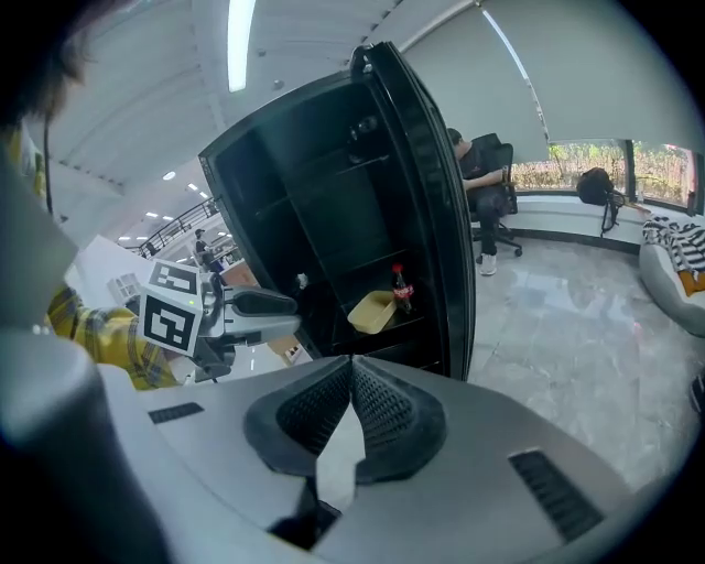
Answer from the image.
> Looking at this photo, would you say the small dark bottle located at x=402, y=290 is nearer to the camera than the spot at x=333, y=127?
Nope.
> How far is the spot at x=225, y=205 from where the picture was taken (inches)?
The spot at x=225, y=205 sits about 9.9 in away.
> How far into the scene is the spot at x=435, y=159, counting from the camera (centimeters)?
Close to 19.0 cm.
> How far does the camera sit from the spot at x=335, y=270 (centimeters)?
Somewhere near 57.6 cm.
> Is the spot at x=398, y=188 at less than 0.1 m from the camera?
Nope.
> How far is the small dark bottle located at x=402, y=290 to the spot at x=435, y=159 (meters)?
approx 0.322 m
